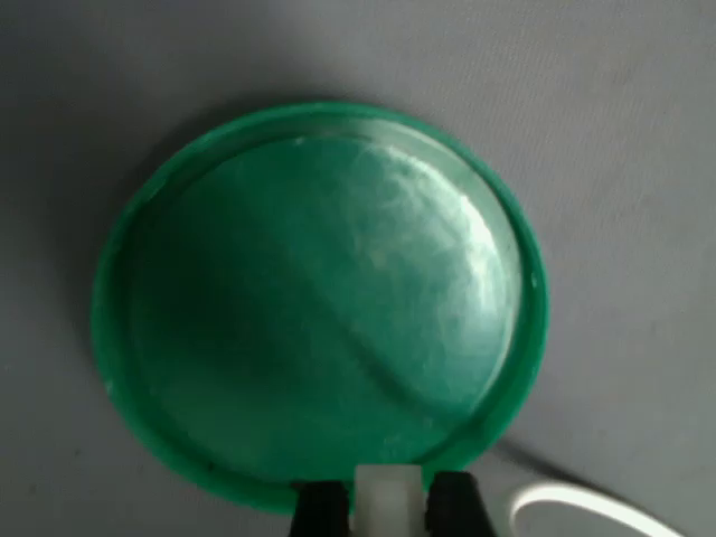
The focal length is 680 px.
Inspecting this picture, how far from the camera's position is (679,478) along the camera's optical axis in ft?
0.530

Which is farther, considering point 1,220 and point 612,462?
point 612,462

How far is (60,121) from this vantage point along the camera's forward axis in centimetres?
12.4

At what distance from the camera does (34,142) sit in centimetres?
12.5

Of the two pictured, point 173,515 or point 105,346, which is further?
point 173,515

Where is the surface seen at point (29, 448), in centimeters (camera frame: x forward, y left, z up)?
(14.8, 7.1, -3.8)

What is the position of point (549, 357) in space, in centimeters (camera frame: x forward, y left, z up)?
(14.8, -4.1, -1.9)

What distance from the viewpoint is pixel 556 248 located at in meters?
0.138

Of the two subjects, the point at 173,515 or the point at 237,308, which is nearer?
the point at 237,308

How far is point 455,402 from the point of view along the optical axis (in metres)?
0.146

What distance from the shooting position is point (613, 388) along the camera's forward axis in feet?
0.497

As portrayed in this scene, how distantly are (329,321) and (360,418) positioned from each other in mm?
24

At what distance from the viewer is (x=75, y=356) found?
0.141 metres

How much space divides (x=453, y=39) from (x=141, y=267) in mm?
72

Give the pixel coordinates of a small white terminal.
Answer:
(388, 495)

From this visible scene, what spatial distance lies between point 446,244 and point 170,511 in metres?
0.088

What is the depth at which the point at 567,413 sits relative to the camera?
153 millimetres

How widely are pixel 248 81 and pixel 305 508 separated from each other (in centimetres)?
7.4
